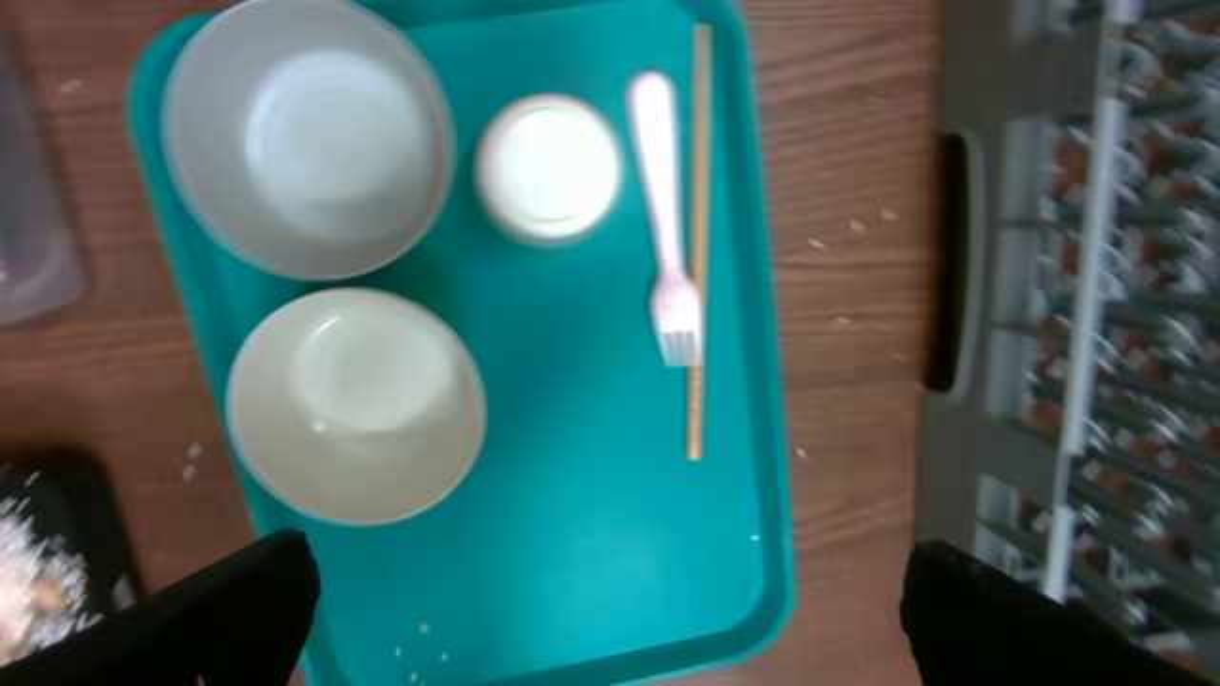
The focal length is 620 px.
- Give me the width of the small cup near (548,164), please. I need it in inches.
= 2.3
- What's the as-the-crow-flies distance from the small cup near (548,164) to the fork near (650,92) (inches)?
= 4.0
- What distance is the shiny white bowl near (307,130) from the camera at (inches)?
= 12.0
- Depth-wise, which is further back, the fork or the teal tray?
= teal tray
- Estimate depth: the small cup near (548,164). I need it in inches.
= 9.7
